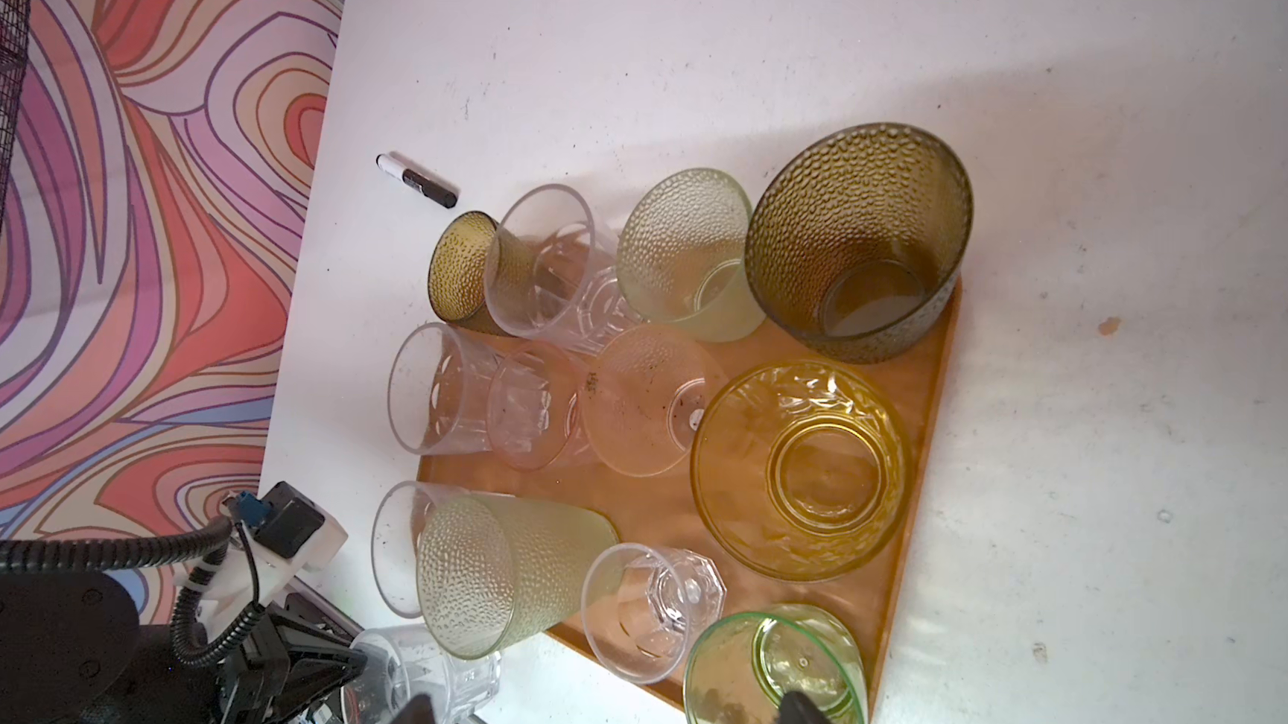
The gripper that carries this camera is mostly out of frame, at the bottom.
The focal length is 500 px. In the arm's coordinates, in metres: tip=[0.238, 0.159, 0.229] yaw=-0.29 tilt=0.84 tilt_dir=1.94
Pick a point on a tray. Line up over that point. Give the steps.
Tray: pixel (649, 506)
Spot straight below the gripper: (817, 592)
Error right in the picture ≈ -0.101 m
Error up in the picture ≈ 0.044 m
Picture right, in the arm's axes = (cos(yaw), sin(yaw)) = (cos(-0.29), sin(-0.29)) = (0.958, -0.286)
Picture up, in the arm's axes = (-sin(yaw), cos(yaw)) = (0.286, 0.958)
Move = error right × picture right + error up × picture up = -0.101 × (0.958, -0.286) + 0.044 × (0.286, 0.958) = (-0.084, 0.071) m
Target = tip + move = (0.238, 0.159) + (-0.084, 0.071) = (0.154, 0.230) m
Distance to move = √((-0.084)² + 0.071²) = 0.110 m
Already lined up (within 0.02 m)? 0.110 ≥ 0.02, so no
